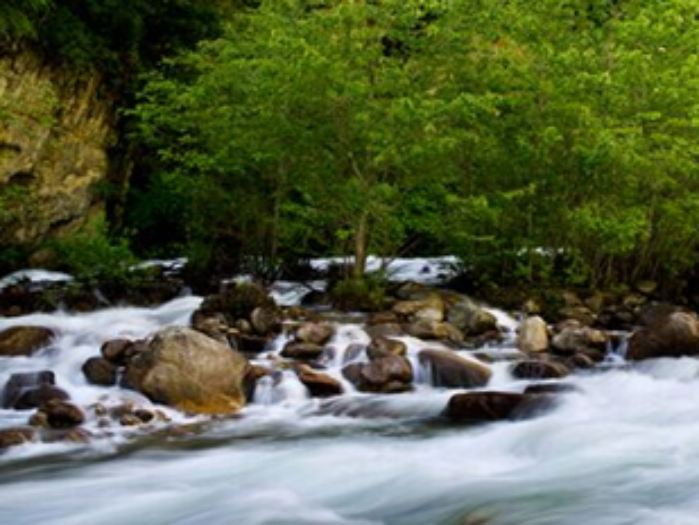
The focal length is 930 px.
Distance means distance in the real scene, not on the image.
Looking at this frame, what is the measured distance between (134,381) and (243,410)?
1.09 metres

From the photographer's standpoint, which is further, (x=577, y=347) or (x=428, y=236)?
(x=428, y=236)

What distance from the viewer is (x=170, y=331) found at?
32.3 feet

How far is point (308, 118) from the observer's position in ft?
42.8

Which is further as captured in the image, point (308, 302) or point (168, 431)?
point (308, 302)

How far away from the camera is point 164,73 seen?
16669mm

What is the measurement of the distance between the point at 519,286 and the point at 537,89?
2948 mm

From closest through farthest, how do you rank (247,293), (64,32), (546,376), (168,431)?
(168,431), (546,376), (247,293), (64,32)

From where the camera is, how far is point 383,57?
12968 millimetres

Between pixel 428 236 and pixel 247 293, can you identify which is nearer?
pixel 247 293

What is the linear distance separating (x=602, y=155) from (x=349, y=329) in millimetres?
4320

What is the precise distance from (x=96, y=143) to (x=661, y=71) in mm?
9257

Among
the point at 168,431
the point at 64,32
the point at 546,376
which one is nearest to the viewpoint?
the point at 168,431

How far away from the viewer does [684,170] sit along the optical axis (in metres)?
12.9

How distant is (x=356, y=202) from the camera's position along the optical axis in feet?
42.7

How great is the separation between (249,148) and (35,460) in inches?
250

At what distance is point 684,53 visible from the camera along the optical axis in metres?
13.5

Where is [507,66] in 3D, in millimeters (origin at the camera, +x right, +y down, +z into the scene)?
(2283, -2843, 13178)

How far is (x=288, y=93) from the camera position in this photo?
12799mm

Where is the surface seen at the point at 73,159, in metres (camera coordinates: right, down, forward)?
(-4.28, -1.66, 15.74)

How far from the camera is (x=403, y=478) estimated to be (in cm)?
730

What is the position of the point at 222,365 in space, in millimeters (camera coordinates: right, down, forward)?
(-1205, 1006, 9613)

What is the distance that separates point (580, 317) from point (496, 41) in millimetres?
4558
